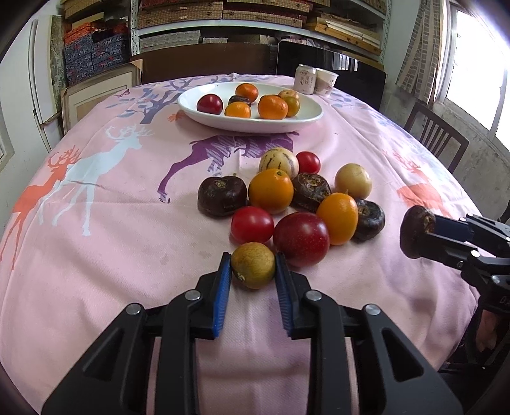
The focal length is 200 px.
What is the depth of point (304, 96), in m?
0.347
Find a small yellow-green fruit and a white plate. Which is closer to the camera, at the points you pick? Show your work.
Small yellow-green fruit: pixel (253, 269), depth: about 10.7 cm
White plate: pixel (306, 120), depth: about 24.2 cm
Compare the depths: 10.7 < 24.2
Answer: small yellow-green fruit
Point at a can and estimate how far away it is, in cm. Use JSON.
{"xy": [305, 79], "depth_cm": 46.4}
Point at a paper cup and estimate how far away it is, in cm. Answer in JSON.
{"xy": [326, 81], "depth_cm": 46.7}
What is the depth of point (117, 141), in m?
0.237
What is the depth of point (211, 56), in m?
0.921
